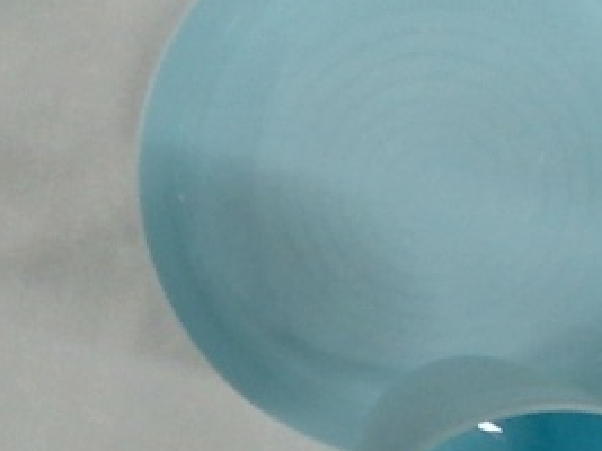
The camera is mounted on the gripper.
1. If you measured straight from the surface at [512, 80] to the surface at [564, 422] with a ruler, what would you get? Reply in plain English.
approx 0.108 meters
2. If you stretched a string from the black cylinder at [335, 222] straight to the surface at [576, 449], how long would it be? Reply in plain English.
I don't see any black cylinder in this image.
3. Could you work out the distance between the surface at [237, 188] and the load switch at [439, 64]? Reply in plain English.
I'd need a view that shows the load switch, and this one doesn't.
